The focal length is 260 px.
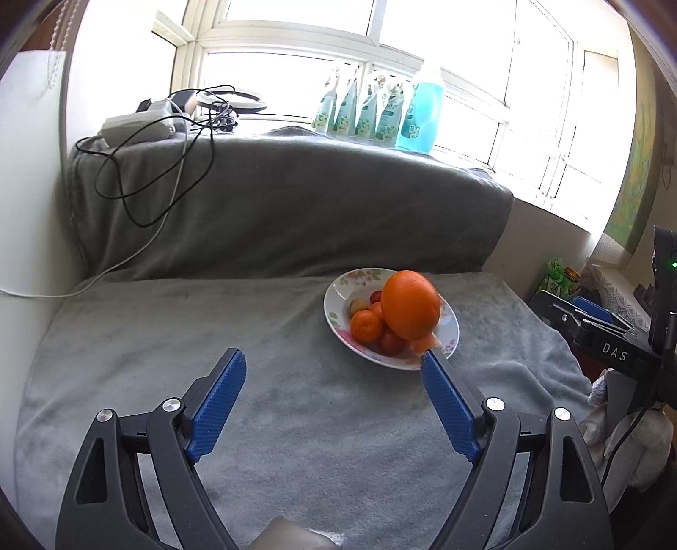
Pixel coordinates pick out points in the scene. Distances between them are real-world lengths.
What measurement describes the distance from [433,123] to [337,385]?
2.281 feet

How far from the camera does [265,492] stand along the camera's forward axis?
0.495 feet

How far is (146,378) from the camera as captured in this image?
207mm

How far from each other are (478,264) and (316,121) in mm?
568

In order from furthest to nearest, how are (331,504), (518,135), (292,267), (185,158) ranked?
(518,135) > (292,267) > (185,158) > (331,504)

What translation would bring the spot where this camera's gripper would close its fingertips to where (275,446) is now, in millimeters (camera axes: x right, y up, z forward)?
(-50, -108, 58)

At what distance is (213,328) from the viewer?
281mm

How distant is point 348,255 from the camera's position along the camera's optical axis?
0.427m

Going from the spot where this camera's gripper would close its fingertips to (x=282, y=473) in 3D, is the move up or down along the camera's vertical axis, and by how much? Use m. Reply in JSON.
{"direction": "down", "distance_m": 0.123}

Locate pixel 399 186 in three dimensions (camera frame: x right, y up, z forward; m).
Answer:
(0.101, 0.146, 0.373)

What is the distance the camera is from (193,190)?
298mm

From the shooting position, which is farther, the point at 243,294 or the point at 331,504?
the point at 243,294

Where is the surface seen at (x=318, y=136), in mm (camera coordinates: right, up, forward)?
(-23, 222, 356)

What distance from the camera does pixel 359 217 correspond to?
390mm

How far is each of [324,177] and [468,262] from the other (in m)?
0.357

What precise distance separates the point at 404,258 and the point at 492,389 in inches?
10.73

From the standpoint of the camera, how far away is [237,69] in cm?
73.2

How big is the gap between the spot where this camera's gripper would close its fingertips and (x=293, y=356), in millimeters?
157

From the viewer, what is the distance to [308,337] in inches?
11.78

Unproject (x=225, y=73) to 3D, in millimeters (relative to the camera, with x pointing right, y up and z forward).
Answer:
(-434, 837, 728)

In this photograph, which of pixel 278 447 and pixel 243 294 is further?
pixel 243 294

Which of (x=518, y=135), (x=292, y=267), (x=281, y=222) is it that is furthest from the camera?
(x=518, y=135)

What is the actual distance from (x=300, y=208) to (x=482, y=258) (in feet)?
1.348

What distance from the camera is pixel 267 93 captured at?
0.835 m

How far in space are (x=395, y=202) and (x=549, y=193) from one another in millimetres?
1907

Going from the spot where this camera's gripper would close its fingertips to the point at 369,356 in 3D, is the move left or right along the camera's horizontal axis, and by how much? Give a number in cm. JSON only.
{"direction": "right", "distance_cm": 3.7}

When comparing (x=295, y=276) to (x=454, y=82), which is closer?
(x=295, y=276)
